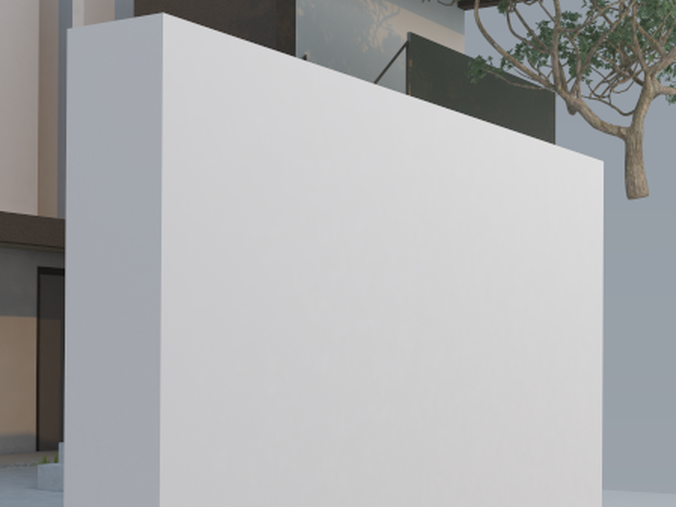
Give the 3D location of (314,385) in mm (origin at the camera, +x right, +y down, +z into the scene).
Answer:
(-100, 571, 5737)

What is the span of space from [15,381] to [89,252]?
31.7ft

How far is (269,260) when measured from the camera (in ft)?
18.1

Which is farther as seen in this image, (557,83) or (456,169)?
(557,83)

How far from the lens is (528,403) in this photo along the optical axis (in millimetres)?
7491

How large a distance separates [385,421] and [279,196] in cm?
128

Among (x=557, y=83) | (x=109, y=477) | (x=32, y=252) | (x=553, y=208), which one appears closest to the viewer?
(x=109, y=477)

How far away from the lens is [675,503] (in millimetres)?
15812

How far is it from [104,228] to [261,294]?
71 cm

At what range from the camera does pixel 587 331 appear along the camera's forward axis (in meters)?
8.22

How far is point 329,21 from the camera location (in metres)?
13.3

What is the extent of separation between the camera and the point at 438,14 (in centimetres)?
1509

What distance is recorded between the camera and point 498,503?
281 inches

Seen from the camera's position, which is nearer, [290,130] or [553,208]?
[290,130]

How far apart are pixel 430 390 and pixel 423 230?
31.2 inches

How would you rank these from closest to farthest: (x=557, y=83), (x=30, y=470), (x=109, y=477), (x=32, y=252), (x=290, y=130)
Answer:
(x=109, y=477) → (x=290, y=130) → (x=557, y=83) → (x=30, y=470) → (x=32, y=252)

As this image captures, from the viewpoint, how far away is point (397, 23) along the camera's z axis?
14.3 m

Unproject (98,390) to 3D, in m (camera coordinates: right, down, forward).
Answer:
(-0.91, 0.52, 5.08)

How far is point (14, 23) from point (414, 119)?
9.13 meters

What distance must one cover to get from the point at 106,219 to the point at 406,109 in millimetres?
1899

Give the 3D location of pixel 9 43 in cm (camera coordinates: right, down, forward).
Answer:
(-348, -222, 1456)

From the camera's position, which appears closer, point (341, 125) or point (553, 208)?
point (341, 125)

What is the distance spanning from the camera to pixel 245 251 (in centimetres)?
537
